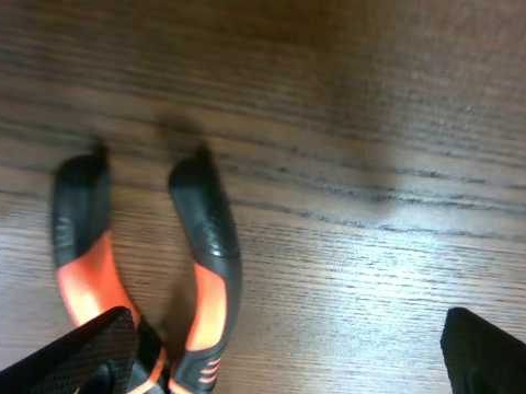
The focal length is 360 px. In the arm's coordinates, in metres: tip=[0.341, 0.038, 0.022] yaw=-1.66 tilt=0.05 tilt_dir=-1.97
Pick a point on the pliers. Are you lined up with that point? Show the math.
Pliers: at (91, 288)
Spot straight below the gripper: (282, 260)
Error right in the picture: about -0.057 m
Error up in the picture: about 0.003 m
Picture right, in the arm's axes = (cos(yaw), sin(yaw)) = (cos(-1.66), sin(-1.66)) = (-0.089, -0.996)
Picture up, in the arm's axes = (-sin(yaw), cos(yaw)) = (0.996, -0.089)
Move = error right * picture right + error up * picture up = -0.057 * (-0.089, -0.996) + 0.003 * (0.996, -0.089) = (0.008, 0.057) m
Goal = tip + move = (0.341, 0.038) + (0.008, 0.057) = (0.349, 0.095) m
Distance to move = sqrt(0.008^2 + 0.057^2) = 0.058 m
Lined up (within 0.02 m)? 0.058 >= 0.02, so no
